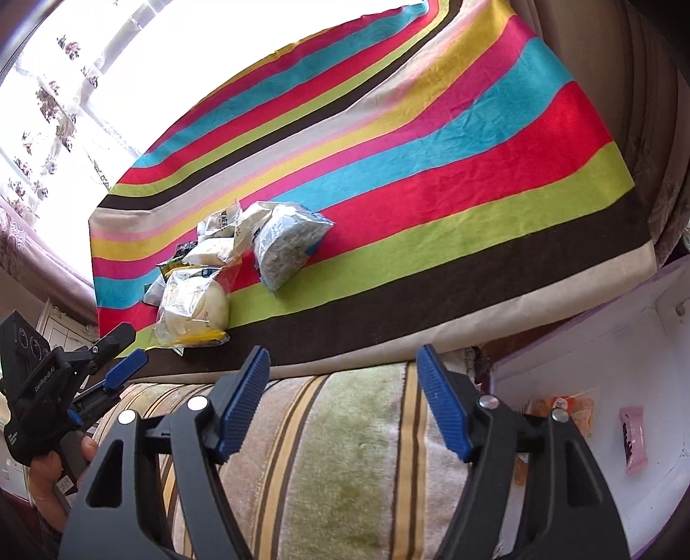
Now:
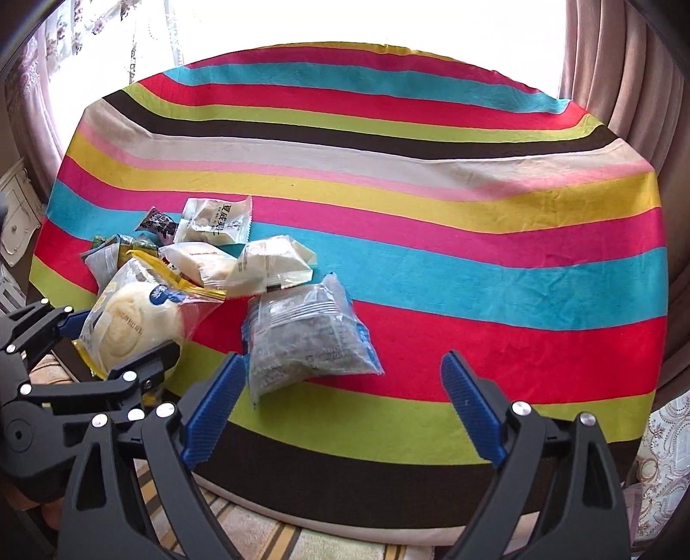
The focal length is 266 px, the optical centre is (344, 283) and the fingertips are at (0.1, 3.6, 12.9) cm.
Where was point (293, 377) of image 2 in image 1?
[289, 264]
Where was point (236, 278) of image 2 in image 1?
[238, 241]
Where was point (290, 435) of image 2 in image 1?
[303, 303]
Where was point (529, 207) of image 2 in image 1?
[423, 90]
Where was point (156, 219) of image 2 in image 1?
[182, 247]
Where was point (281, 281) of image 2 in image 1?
[259, 225]
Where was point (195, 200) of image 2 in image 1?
[202, 222]
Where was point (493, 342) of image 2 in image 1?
[426, 182]
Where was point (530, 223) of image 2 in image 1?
[428, 99]
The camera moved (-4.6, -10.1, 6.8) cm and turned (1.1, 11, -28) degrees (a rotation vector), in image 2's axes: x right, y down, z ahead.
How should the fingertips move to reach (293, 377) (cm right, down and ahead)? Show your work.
Match in image 1: (289, 264)
Lens distortion: small
Without the rotation = (289, 264) rotated by (-1.1, -11, 28) degrees = (251, 230)
Shift in y = 230 − 377 = -147 px
Pixels from centre = 230 − 283 = -53 px
Depth = (focal length × move down − pixels from centre × move ahead) / shift = (266 × (-10.1) − (-53) × 6.8) / (-147) = (-2686.6 − (-360.4)) / (-147) = -2326.2 / (-147) = 15.8 cm
Right of the camera ≈ -3.3 cm
Down from the camera ≈ 5.9 cm
Offset = (right, down, depth) − fingertips = (-3.3, 5.9, 15.8) − (0.1, 3.6, 12.9) = (-3.4, 2.3, 2.9) cm
Between the fingers? no
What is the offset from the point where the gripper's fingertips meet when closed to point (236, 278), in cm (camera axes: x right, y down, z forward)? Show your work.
Match in image 1: (238, 241)
Lens distortion: too large to triangulate
Depth ≈ 16.8 cm
Right of the camera ≈ -7.2 cm
Down from the camera ≈ -0.3 cm
Offset = (right, down, depth) − fingertips = (-7.2, -0.3, 16.8) − (0.1, 3.6, 12.9) = (-7.3, -3.9, 3.9) cm
Between the fingers? no
